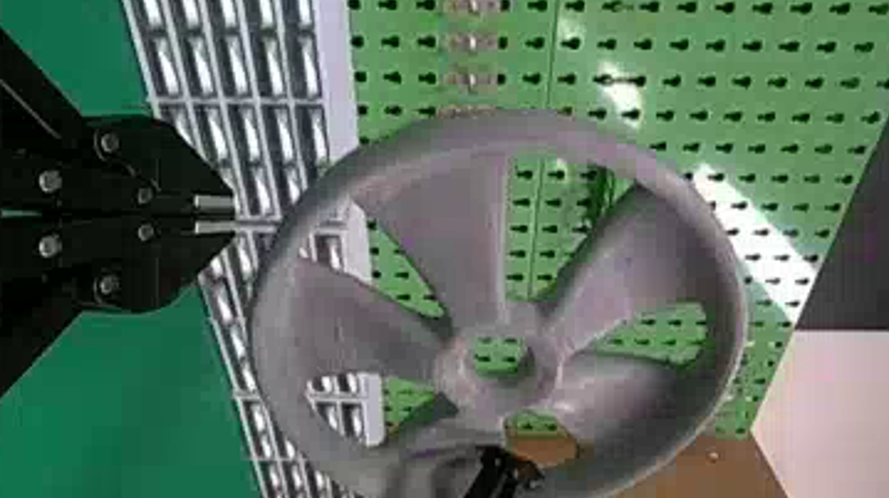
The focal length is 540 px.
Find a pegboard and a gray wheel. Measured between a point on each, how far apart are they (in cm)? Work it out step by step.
Pegboard: at (716, 30), depth: about 71.5 cm
Gray wheel: at (632, 402), depth: about 35.8 cm
Gap in the image plane: about 44.1 cm
Depth gap = 71.5 - 35.8 = 35.7 cm
Total distance = sqrt(gap in the image plane^2 + depth gap^2) = sqrt(44.1^2 + 35.7^2) = 56.7 cm
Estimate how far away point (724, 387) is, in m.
0.324
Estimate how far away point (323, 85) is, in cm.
61.4
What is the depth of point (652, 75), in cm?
74.8
